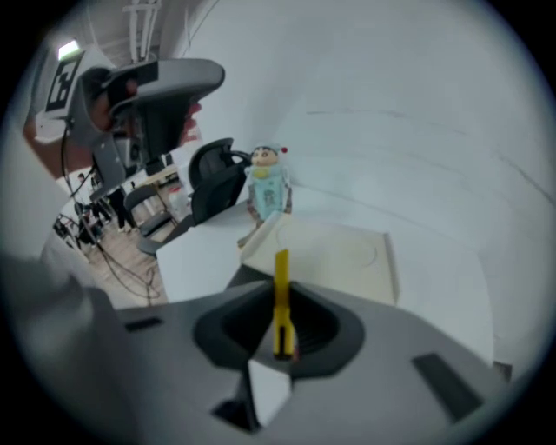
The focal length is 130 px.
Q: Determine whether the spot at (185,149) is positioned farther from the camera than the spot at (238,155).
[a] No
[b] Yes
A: b
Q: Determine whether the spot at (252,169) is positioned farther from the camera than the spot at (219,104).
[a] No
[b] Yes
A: a
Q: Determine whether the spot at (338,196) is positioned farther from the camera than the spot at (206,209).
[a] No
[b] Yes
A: b
